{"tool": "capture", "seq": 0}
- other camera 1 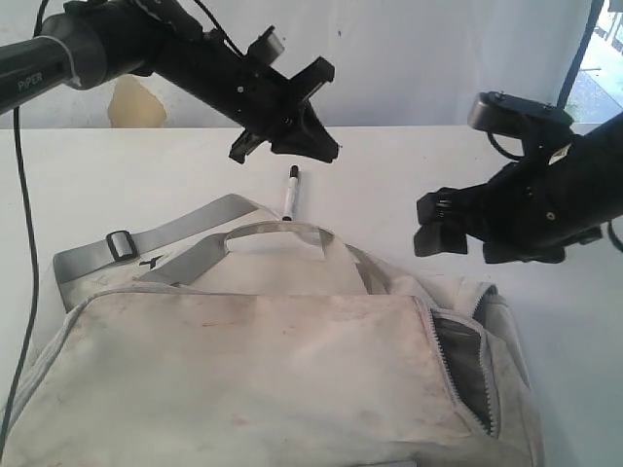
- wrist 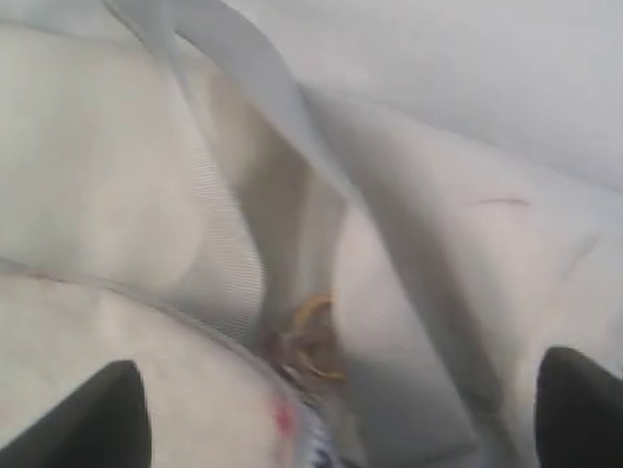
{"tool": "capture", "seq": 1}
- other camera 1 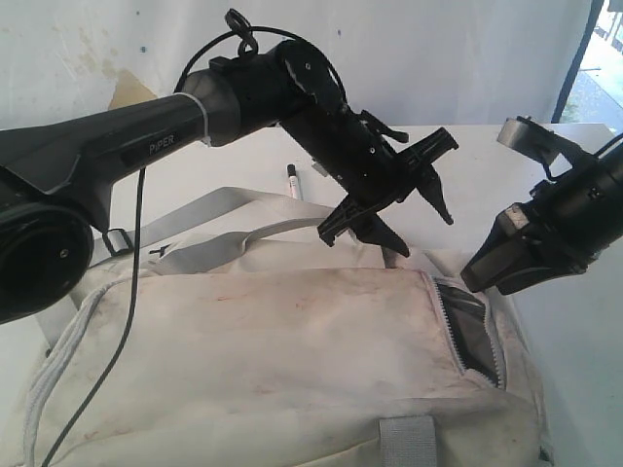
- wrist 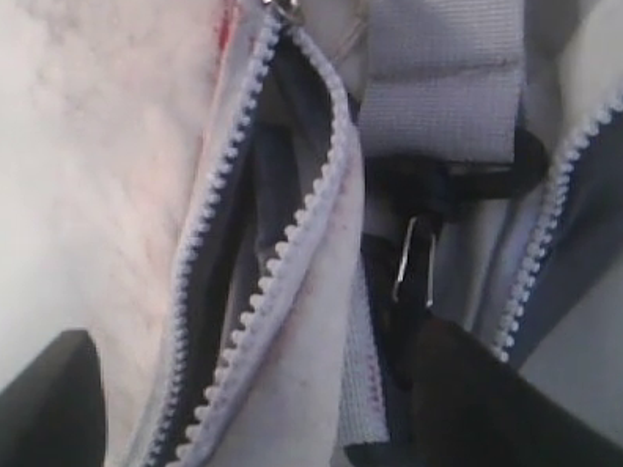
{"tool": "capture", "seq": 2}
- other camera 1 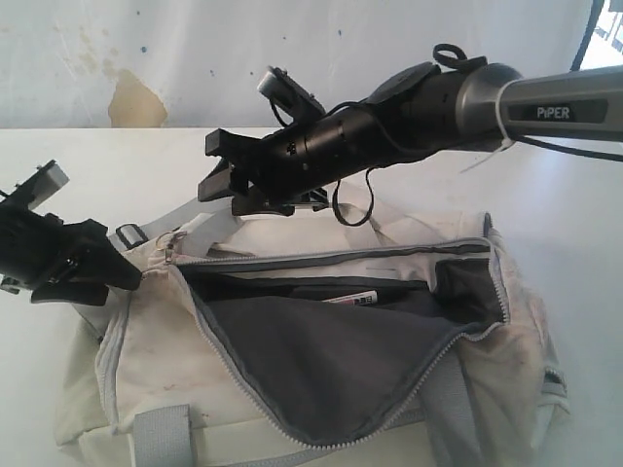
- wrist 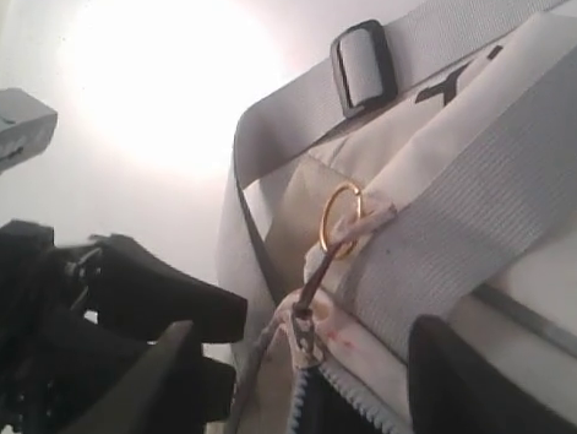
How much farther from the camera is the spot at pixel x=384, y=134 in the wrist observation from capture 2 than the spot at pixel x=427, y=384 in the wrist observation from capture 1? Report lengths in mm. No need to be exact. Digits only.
162

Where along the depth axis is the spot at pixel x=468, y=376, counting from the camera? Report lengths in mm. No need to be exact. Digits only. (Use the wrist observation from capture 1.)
100

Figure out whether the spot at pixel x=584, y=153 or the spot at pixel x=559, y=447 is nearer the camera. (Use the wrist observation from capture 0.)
spot at pixel x=559, y=447

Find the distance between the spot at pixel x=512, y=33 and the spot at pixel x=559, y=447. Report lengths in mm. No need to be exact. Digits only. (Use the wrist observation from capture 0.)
201

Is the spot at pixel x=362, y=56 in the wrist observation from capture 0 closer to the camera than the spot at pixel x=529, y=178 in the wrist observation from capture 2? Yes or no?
No.

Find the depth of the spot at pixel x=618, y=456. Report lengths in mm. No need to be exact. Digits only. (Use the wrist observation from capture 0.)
89

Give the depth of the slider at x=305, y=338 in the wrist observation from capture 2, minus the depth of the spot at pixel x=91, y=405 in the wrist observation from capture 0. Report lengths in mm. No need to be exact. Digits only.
99

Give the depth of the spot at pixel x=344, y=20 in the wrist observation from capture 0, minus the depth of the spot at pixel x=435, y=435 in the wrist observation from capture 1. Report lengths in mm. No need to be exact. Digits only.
179

